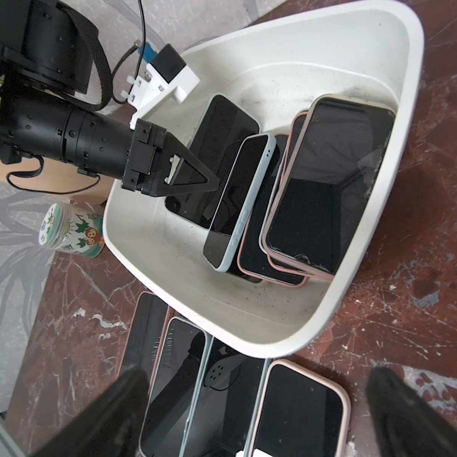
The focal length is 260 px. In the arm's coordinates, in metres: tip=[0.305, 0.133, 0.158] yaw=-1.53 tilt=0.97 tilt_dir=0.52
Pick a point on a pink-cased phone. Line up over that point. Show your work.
Pink-cased phone: at (327, 383)
Where the gripper would land: (361, 354)
Error right in the image ≈ -0.027 m
Error up in the image ≈ -0.021 m
Image right, in the arm's axes = (cos(yaw), sin(yaw)) = (cos(-1.53), sin(-1.53)) = (0.041, -0.999)
Image up, in the arm's axes = (-sin(yaw), cos(yaw)) = (0.999, 0.041)
Move = error right × image right + error up × image up = -0.027 × (0.041, -0.999) + (-0.021) × (0.999, 0.041) = (-0.022, 0.026) m
Target = tip + move = (0.305, 0.133) + (-0.022, 0.026) = (0.283, 0.159) m
Distance to move = √((-0.022)² + 0.026²) = 0.034 m
Already lined up (within 0.02 m)? 0.034 ≥ 0.02, so no
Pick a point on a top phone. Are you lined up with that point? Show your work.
Top phone: at (322, 195)
Where the gripper would land: (361, 354)
Error right in the image ≈ -0.006 m
Error up in the image ≈ 0.120 m
Image right, in the arm's axes = (cos(yaw), sin(yaw)) = (cos(-1.53), sin(-1.53)) = (0.041, -0.999)
Image up, in the arm's axes = (-sin(yaw), cos(yaw)) = (0.999, 0.041)
Move = error right × image right + error up × image up = -0.006 × (0.041, -0.999) + 0.120 × (0.999, 0.041) = (0.120, 0.011) m
Target = tip + move = (0.305, 0.133) + (0.120, 0.011) = (0.425, 0.144) m
Distance to move = √(0.120² + 0.011²) = 0.121 m
Lined up (within 0.02 m)? 0.121 ≥ 0.02, so no
